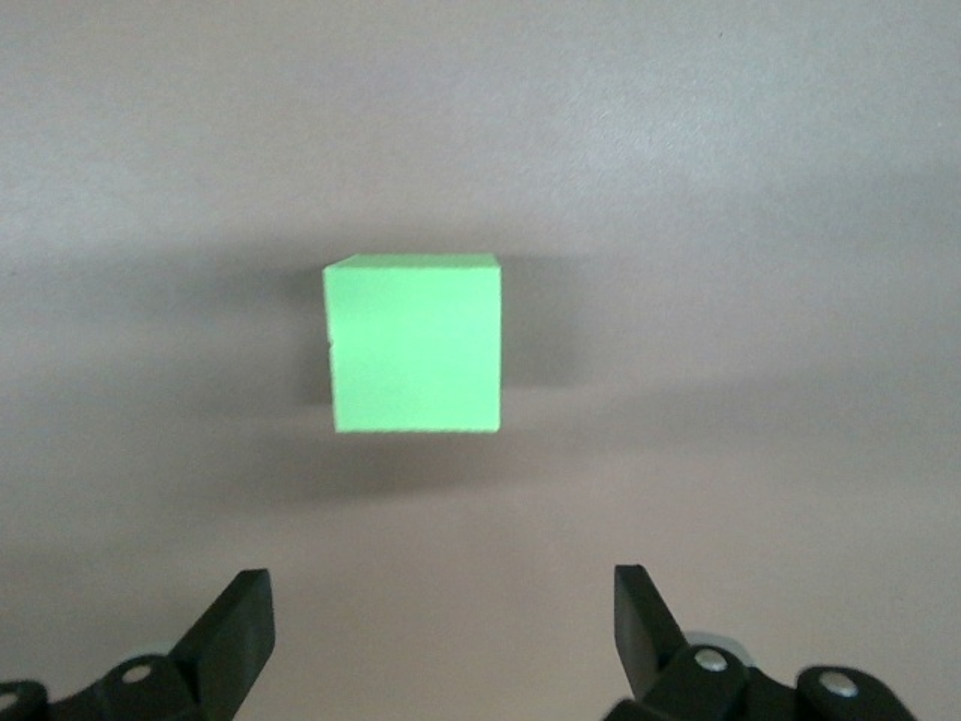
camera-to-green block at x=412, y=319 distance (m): 0.205
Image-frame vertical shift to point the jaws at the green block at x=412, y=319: up
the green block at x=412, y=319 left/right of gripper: left
